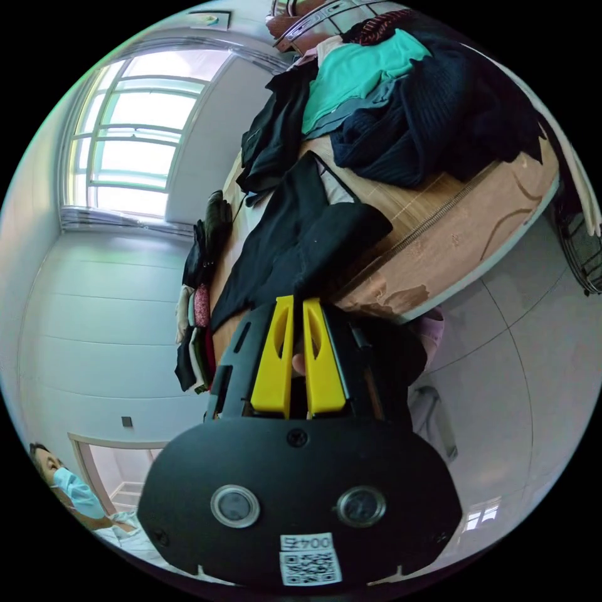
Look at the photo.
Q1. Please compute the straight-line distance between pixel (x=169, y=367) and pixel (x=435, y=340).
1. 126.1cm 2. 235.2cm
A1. 2

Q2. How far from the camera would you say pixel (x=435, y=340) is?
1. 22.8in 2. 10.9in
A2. 1

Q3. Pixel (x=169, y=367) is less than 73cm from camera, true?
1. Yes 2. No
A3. 2

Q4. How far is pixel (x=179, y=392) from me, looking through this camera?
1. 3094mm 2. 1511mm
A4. 2

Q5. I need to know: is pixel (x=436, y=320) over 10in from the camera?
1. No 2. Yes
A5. 2

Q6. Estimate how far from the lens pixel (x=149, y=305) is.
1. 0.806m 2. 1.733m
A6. 2

